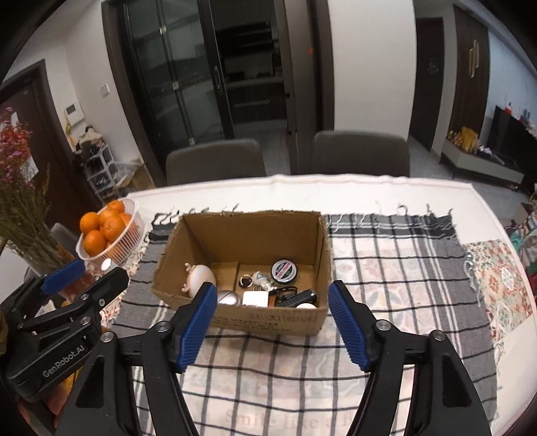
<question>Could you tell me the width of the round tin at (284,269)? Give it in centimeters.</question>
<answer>approx. 4.8 centimeters</answer>
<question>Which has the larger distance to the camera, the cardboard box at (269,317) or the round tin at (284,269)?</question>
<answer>the round tin</answer>
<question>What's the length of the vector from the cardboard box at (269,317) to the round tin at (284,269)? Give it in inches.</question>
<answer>approx. 5.7 inches</answer>
